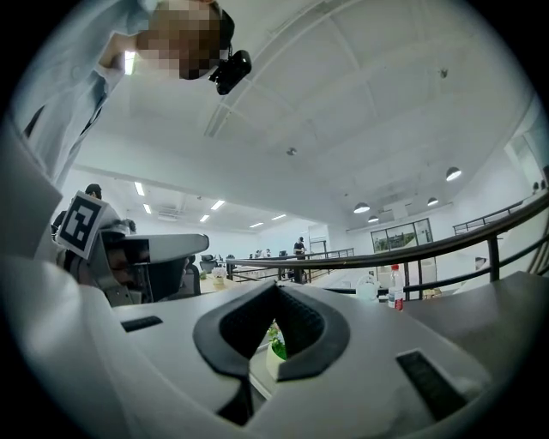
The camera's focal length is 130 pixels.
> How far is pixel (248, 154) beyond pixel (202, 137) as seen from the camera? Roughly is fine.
65 cm.
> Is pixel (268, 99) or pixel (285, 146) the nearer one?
Pixel (268, 99).
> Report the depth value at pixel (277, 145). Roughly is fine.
287 cm.
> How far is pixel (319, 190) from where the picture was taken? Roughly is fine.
463 cm.
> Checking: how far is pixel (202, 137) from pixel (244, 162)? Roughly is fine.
104 cm.
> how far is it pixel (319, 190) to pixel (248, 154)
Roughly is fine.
295 cm.
